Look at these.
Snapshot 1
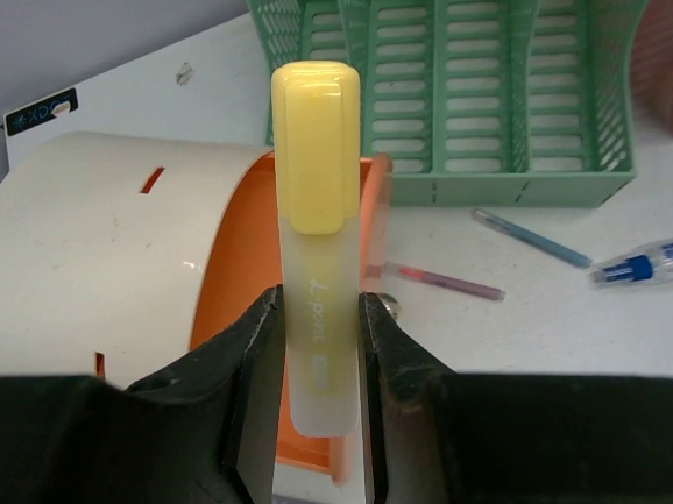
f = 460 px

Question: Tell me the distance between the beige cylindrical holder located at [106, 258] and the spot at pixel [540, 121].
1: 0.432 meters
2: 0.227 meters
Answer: 1

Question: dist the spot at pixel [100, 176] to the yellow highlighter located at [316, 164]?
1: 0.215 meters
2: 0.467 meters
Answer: 1

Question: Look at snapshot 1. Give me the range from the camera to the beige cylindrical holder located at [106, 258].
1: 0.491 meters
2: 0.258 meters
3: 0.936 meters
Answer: 2

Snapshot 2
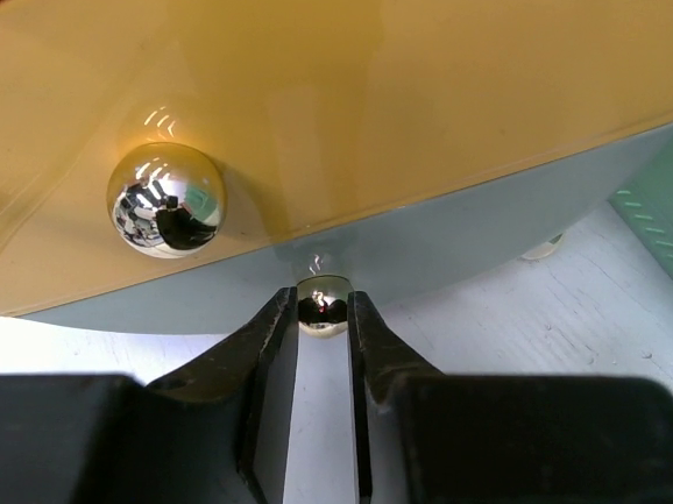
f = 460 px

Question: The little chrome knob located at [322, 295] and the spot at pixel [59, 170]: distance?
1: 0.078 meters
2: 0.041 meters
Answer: 1

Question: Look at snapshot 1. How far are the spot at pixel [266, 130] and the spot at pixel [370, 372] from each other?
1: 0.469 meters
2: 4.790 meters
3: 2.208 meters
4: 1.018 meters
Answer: 1

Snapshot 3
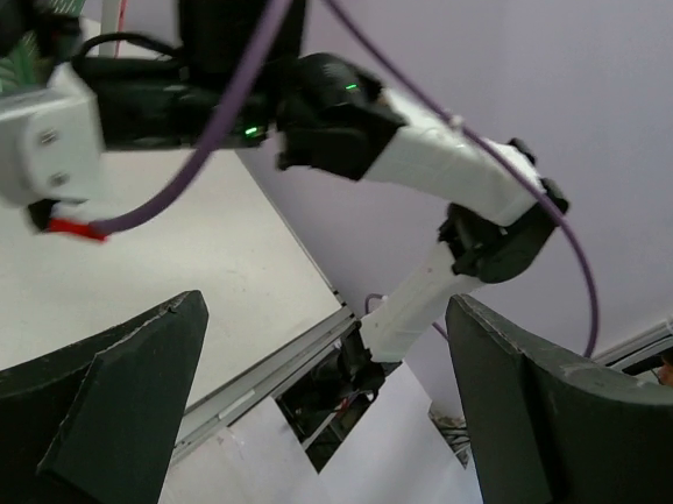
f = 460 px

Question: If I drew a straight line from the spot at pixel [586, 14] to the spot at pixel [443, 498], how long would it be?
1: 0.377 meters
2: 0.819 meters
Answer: 2

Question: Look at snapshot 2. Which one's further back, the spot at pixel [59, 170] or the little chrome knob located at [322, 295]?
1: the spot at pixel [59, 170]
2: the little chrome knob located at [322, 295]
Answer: 2

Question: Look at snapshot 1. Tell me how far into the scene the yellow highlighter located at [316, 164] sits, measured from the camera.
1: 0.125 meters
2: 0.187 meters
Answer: 1

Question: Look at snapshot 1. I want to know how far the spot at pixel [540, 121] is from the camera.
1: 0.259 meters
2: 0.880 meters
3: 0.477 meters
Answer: 3

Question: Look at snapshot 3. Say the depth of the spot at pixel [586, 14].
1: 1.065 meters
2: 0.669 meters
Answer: 2

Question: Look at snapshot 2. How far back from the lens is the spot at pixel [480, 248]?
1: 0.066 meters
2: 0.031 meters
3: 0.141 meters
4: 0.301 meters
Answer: 3

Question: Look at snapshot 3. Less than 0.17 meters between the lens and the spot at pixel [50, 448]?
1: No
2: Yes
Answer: 2

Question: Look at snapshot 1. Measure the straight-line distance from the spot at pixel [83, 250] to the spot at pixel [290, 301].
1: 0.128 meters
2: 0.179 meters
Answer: 2

